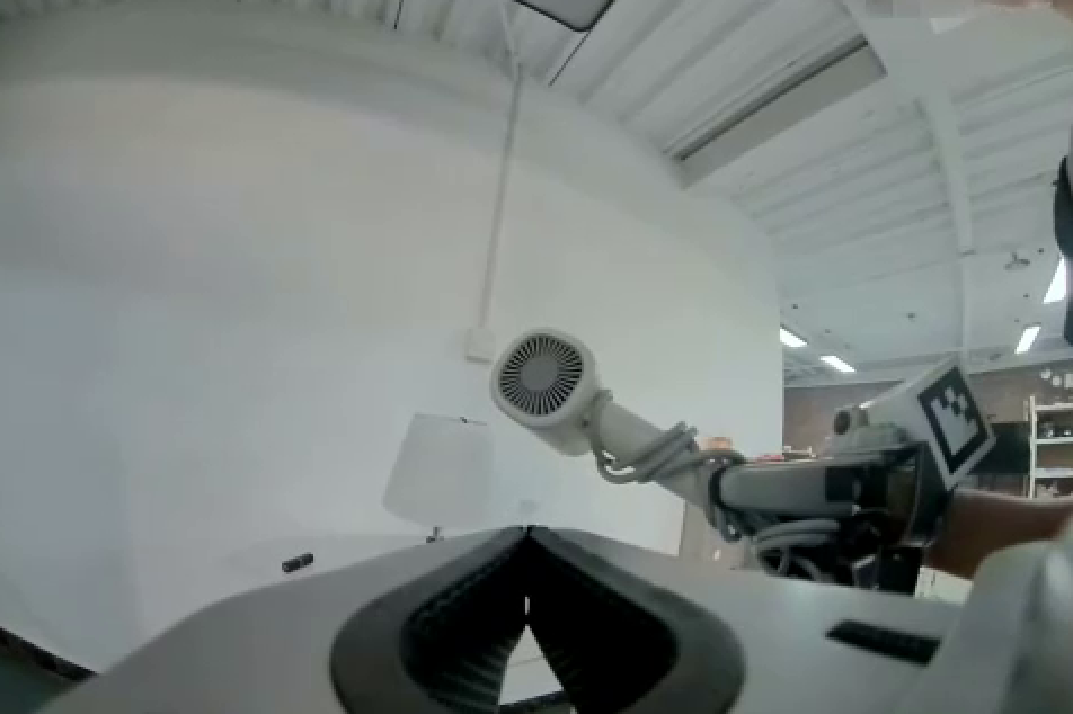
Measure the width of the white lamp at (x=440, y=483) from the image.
around 16.5 centimeters
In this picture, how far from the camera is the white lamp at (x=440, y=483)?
around 52.2 centimeters
